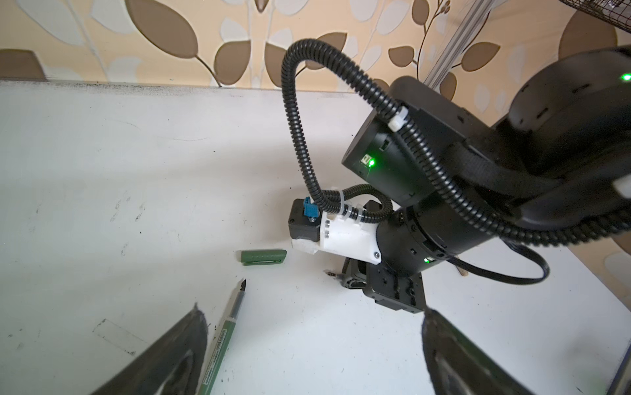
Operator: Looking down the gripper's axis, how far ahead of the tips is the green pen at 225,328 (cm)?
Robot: 8.7 cm
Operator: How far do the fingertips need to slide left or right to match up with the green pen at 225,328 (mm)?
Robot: left by 91 mm
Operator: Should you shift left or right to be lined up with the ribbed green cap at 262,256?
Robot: left
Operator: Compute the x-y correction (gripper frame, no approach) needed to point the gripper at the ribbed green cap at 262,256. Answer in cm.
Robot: left by 6.4 cm / down by 10.1 cm
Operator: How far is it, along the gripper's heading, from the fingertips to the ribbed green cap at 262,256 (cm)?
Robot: 15.9 cm
